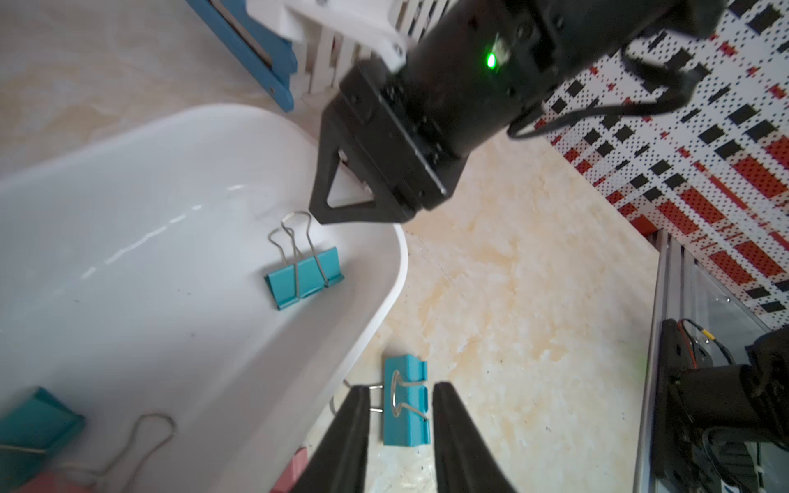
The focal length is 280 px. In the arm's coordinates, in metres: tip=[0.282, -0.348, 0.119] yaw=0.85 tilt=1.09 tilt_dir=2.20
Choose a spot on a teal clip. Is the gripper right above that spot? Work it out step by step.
Teal clip: at (405, 401)
Going straight down, the gripper lands at: (337, 416)
Error right in the picture ≈ 0.041 m
Error up in the picture ≈ 0.008 m
Picture right, in the arm's axes = (cos(yaw), sin(yaw)) = (cos(0.85), sin(0.85)) = (0.660, 0.751)
Picture up, in the arm's axes = (-sin(yaw), cos(yaw)) = (-0.751, 0.660)
Move = error right * picture right + error up * picture up = 0.041 * (0.660, 0.751) + 0.008 * (-0.751, 0.660) = (0.021, 0.036) m
Target = tip + move = (0.282, -0.348) + (0.021, 0.036) = (0.303, -0.312) m
Distance to move = sqrt(0.021^2 + 0.036^2) = 0.042 m
Lined up (within 0.02 m)? 0.042 >= 0.02, so no
